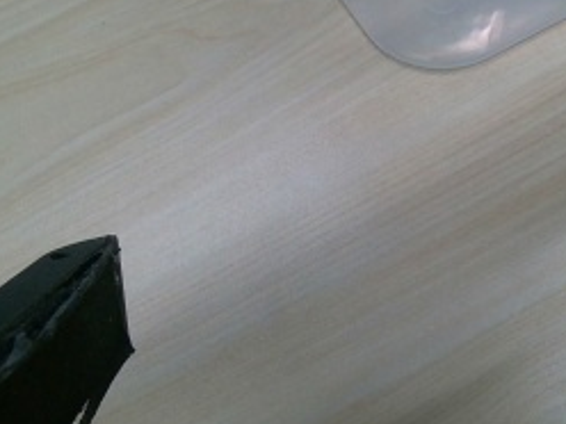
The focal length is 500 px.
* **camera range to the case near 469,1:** 17.4 cm
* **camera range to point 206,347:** 14.8 cm
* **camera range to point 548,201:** 14.3 cm
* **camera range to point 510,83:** 16.0 cm
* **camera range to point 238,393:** 14.1 cm
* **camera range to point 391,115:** 16.4 cm
